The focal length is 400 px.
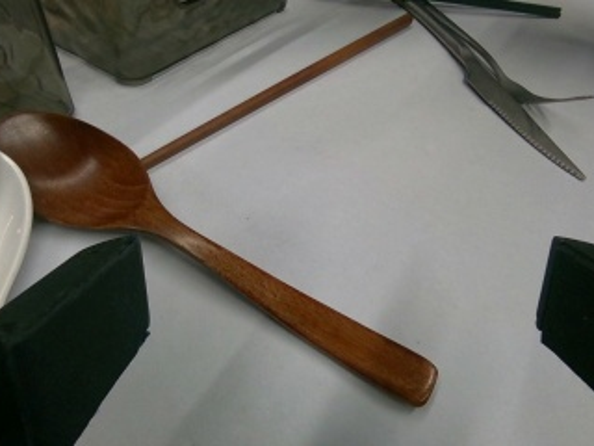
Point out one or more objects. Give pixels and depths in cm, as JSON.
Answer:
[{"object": "wooden spoon", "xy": [219, 270], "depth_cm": 14.0}]

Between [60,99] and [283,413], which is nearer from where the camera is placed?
[283,413]

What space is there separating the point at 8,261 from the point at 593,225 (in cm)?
24.5

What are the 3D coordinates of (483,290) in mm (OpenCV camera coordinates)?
(74, 27, 158)

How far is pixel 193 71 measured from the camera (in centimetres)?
22.6

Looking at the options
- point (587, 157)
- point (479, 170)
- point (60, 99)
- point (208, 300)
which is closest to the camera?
point (208, 300)

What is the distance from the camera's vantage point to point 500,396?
0.432 feet

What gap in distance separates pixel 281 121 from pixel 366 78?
0.073 meters

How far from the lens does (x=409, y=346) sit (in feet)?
0.456

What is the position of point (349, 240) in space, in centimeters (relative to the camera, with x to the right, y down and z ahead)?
(2.2, 0.7, 16.5)

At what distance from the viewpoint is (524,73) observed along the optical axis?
0.283 metres

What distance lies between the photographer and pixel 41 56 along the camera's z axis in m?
0.162

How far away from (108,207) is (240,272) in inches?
2.16

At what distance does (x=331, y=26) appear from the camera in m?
0.284

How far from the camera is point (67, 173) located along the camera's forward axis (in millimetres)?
152

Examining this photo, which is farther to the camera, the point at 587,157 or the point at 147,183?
the point at 587,157

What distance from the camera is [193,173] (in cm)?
17.7

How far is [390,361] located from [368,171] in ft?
0.310
